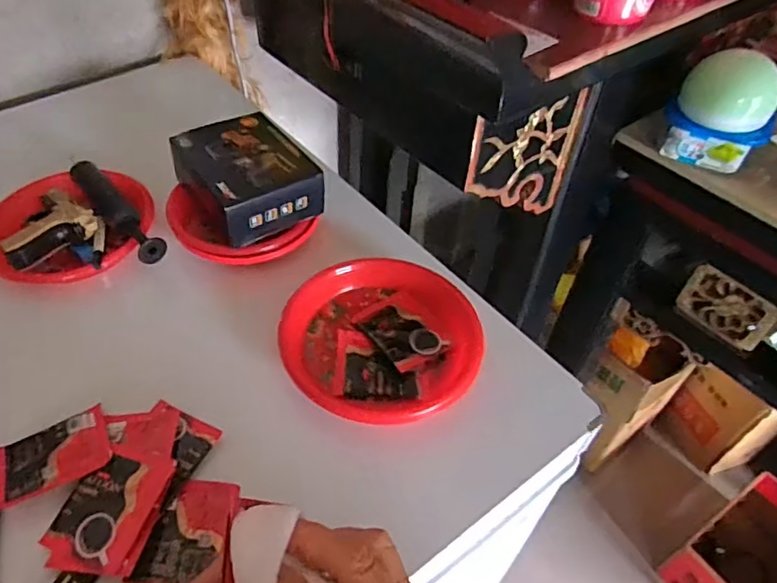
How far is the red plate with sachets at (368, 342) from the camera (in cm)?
49.3
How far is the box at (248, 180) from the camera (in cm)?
57.1
